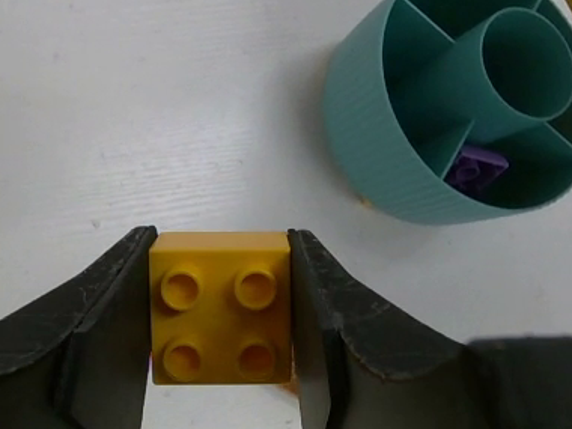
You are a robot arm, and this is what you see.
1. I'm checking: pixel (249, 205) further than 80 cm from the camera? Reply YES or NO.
NO
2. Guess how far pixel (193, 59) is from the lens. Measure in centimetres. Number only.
36
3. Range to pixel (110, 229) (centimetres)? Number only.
33
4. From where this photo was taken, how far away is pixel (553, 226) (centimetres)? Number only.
46
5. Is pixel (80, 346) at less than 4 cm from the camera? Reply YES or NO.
NO
